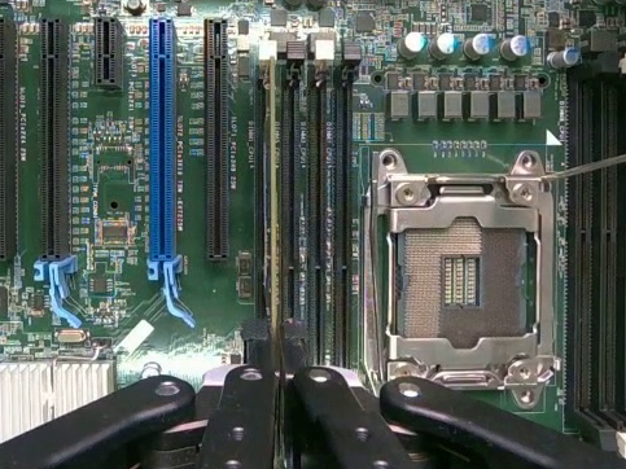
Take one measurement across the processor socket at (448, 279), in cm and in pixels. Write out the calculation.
Actual span ≈ 7.6 cm
Endpoints: (363, 279), (554, 279)
Span in the image = 554 − 363 = 191 px
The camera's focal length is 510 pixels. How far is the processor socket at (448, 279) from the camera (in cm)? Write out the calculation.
Depth = focal length × actual span / span in the image = 510 × 7.6 / 191 = 20.3 cm
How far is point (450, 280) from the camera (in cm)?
19.9
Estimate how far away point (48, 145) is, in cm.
19.4
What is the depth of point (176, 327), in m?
0.20
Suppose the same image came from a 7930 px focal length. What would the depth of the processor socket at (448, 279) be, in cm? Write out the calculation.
Depth = focal length × actual span / span in the image = 7930 × 7.6 / 191 = 315.5 cm
